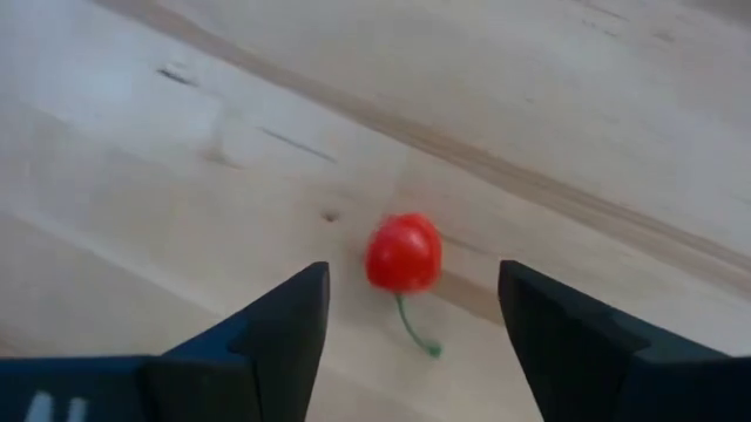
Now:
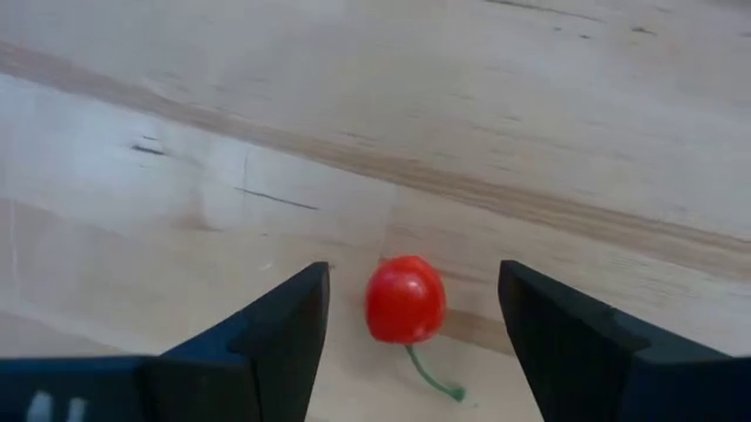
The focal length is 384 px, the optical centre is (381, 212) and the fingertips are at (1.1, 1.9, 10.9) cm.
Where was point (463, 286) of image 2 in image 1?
[457, 249]
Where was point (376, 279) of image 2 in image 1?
[379, 232]
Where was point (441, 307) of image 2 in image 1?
[436, 265]
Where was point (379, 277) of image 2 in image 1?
[383, 230]
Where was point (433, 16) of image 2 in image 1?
out of view
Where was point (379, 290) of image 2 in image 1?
[382, 242]
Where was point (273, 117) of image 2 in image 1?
[302, 64]
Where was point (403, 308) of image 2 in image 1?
[401, 261]
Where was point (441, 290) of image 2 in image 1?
[439, 249]
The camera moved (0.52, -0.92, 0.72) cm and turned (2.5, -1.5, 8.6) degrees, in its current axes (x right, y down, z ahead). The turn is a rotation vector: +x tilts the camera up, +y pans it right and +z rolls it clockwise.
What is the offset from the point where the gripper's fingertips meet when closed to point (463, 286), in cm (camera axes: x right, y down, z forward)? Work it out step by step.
In image 1: (457, 249)
Lens distortion: small
Without the rotation = (457, 249) rotated by (-2.5, 1.5, -8.6) degrees = (474, 254)
Shift in y = 254 − 286 = -32 px
Pixels from centre = 254 − 212 = 42 px
Depth = (focal length × move down − pixels from centre × move ahead) / shift = (384 × (-0.92) − 42 × 0.72) / (-32) = (-353.28 − 30.24) / (-32) = -383.52 / (-32) = 12.0 cm
Right of the camera = (x − centre x) × depth / focal length = (463 − 381) × 12.0 / 384 = 2.6 cm
Down from the camera = (y − centre y) × depth / focal length = (286 − 212) × 12.0 / 384 = 2.3 cm
From the fingertips = (right, down, depth) − fingertips = (2.6, 2.3, 12.0) − (1.1, 1.9, 10.9) = (1.5, 0.4, 1.1) cm
Between the fingers? maybe
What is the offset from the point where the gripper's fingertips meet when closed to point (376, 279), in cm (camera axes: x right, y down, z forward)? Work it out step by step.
In image 1: (379, 232)
Lens distortion: small
Without the rotation = (379, 232) rotated by (-2.5, 1.5, -8.6) degrees = (393, 248)
Shift in y = 248 − 279 = -31 px
Pixels from centre = 248 − 212 = 36 px
Depth = (focal length × move down − pixels from centre × move ahead) / shift = (384 × (-0.92) − 36 × 0.72) / (-31) = (-353.28 − 25.92) / (-31) = -379.2 / (-31) = 12.2 cm
Right of the camera = (x − centre x) × depth / focal length = (376 − 381) × 12.2 / 384 = -0.2 cm
Down from the camera = (y − centre y) × depth / focal length = (279 − 212) × 12.2 / 384 = 2.1 cm
From the fingertips = (right, down, depth) − fingertips = (-0.2, 2.1, 12.2) − (1.1, 1.9, 10.9) = (-1.3, 0.2, 1.3) cm
Between the fingers? maybe
